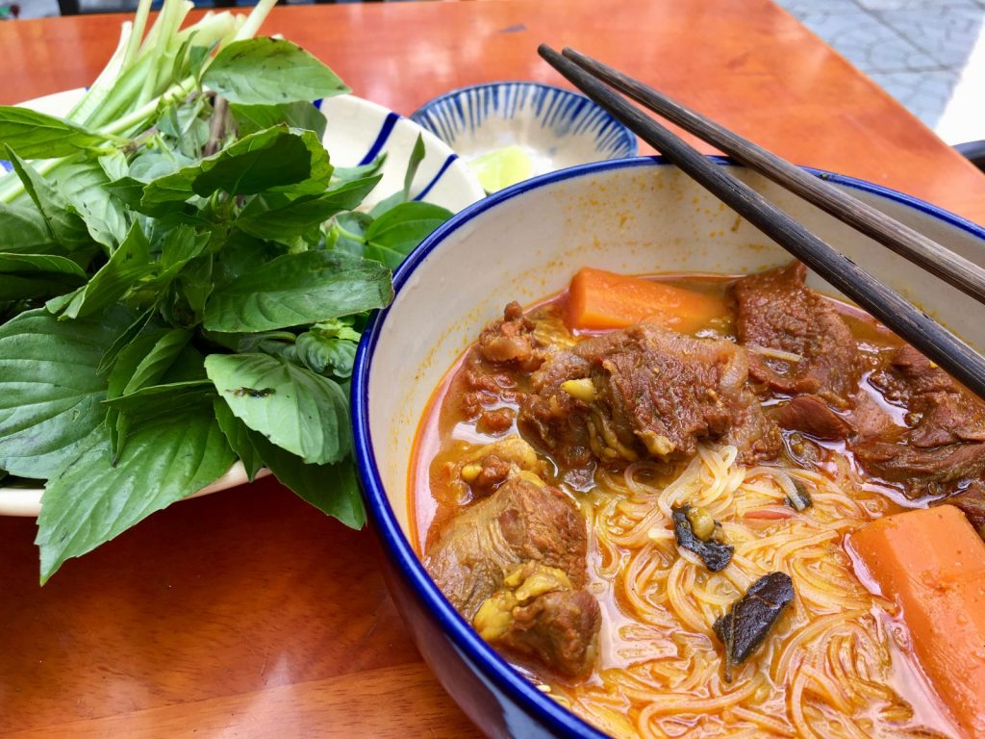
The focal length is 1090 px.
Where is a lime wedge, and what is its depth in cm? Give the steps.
Position in the image: (502, 167)
Edges: (475, 173), (533, 161)
Size in the image = sqrt((533 - 475)^2 + (173 - 161)^2) = 59 px
Physical size ≈ 2.2 cm
Distance from the camera = focal length * physical size / size in the image = 1090 * 2.2 / 59 = 40.6 cm
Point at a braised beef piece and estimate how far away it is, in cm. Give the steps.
Position in the image: (645, 398)
Edges: (521, 398), (757, 402)
Size in the image = sqrt((757 - 521)^2 + (402 - 398)^2) = 236 px
Physical size ≈ 6.5 cm
Distance from the camera = focal length * physical size / size in the image = 1090 * 6.5 / 236 = 30.0 cm
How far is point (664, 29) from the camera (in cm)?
50.9
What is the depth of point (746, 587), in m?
0.279
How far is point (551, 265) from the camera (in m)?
0.336
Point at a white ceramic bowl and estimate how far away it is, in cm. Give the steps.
Position in the image: (527, 123)
Edges: (416, 110), (635, 139)
Size in the image = sqrt((635 - 416)^2 + (139 - 110)^2) = 221 px
Physical size ≈ 8.9 cm
Distance from the camera = focal length * physical size / size in the image = 1090 * 8.9 / 221 = 43.9 cm
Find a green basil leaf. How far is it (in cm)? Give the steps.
Position in the image: (128, 482)
Edges: (36, 541), (216, 426)
Size in the image = sqrt((216 - 36)^2 + (541 - 426)^2) = 214 px
Physical size ≈ 5.2 cm
Distance from the camera = focal length * physical size / size in the image = 1090 * 5.2 / 214 = 26.5 cm
